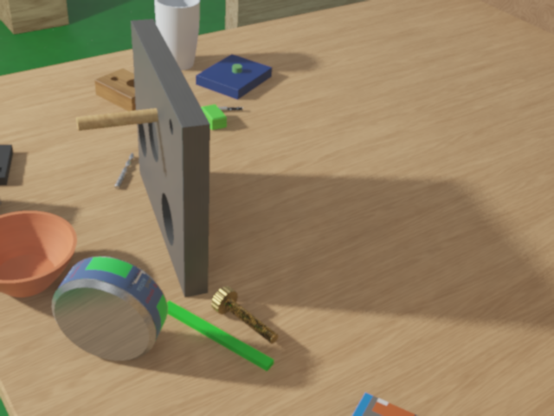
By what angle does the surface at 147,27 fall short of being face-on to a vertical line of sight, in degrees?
0°
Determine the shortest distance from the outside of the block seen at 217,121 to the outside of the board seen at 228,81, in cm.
5 cm
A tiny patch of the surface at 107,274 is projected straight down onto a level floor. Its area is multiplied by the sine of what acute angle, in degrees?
86°
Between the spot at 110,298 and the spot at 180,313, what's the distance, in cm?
10 cm
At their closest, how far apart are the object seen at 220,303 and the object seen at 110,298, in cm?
5 cm
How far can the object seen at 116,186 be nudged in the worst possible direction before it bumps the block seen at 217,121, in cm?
11 cm
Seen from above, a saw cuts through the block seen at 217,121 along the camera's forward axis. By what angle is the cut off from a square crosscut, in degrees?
62°
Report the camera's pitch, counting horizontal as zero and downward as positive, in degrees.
37°
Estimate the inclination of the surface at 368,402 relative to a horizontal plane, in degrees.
9°
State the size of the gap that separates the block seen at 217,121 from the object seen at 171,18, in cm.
13 cm
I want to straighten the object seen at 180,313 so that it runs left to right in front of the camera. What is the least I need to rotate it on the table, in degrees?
34°
